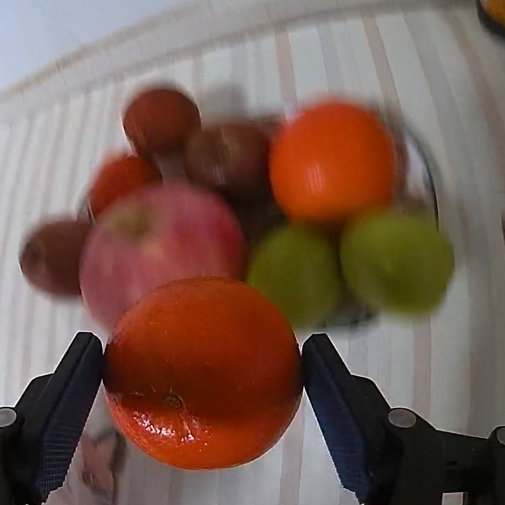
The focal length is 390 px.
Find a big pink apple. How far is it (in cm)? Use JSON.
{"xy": [166, 233], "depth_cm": 20.4}
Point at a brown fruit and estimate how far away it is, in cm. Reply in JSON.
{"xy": [50, 256], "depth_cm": 25.0}
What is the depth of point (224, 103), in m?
0.330
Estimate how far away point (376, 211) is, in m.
0.184
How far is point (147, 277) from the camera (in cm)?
19.7
